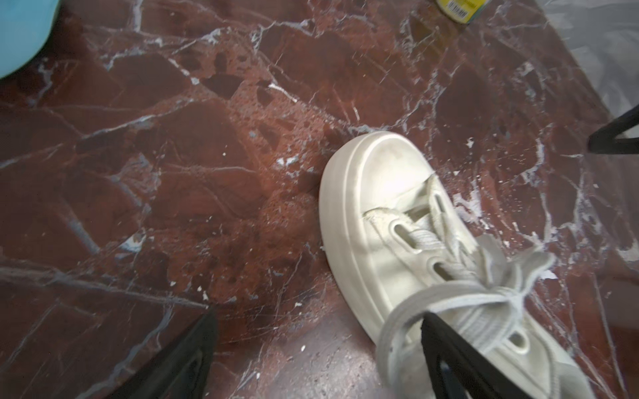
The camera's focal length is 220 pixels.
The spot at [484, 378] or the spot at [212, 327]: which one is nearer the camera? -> the spot at [484, 378]
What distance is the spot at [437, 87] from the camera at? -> 10.8 in
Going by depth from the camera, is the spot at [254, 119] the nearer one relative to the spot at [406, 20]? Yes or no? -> yes
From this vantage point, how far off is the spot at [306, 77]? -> 8.4 in
